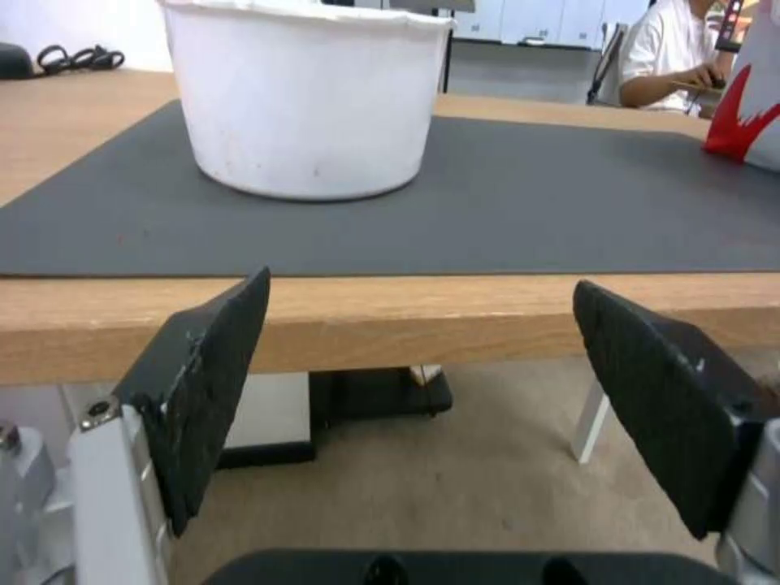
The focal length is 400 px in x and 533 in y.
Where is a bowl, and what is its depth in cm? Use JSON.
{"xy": [305, 98], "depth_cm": 25.1}
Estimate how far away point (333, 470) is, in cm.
111.4
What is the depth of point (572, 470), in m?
1.182
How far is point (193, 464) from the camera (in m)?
0.086
